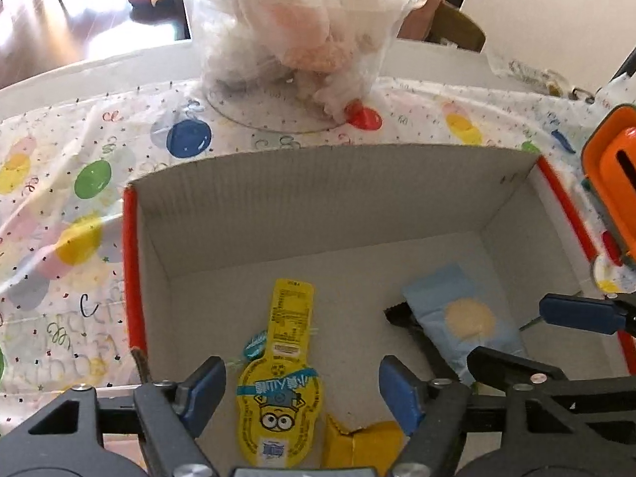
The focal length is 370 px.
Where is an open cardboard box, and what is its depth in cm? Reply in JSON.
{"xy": [332, 202], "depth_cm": 23.5}
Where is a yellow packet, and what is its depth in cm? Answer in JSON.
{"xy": [361, 443], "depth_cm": 20.9}
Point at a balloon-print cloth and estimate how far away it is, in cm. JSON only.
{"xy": [9, 221], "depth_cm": 26.6}
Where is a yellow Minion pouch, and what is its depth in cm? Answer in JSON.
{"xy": [279, 391], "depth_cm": 22.3}
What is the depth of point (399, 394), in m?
0.11
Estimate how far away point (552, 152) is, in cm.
40.6
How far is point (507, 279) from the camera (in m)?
0.29
